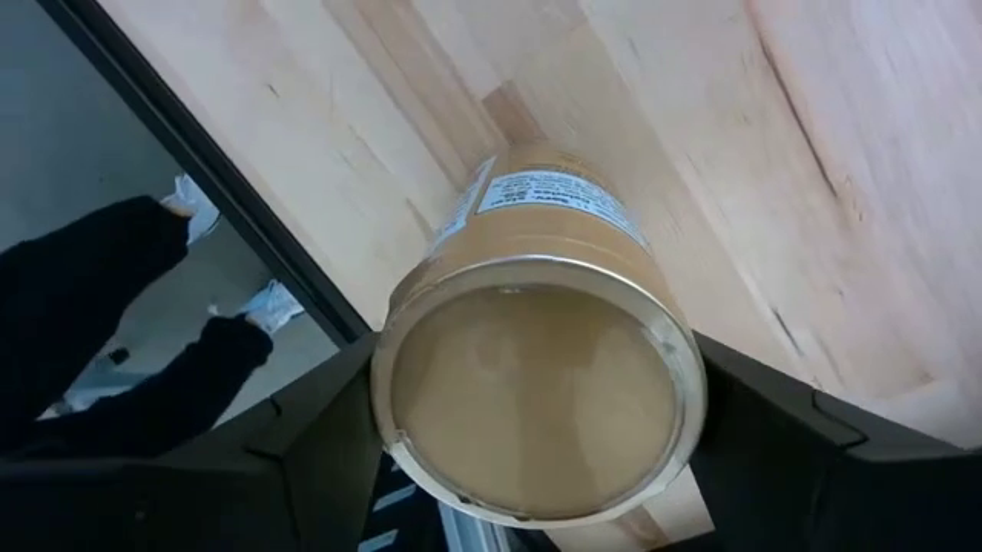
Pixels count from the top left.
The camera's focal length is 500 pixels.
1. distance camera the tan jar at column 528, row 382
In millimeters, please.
87mm.
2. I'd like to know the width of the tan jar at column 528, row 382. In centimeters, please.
5.7cm, roughly.
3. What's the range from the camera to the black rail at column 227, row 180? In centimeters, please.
Roughly 20.5cm from the viewpoint.
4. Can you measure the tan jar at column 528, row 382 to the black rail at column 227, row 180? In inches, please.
Approximately 6.8in.
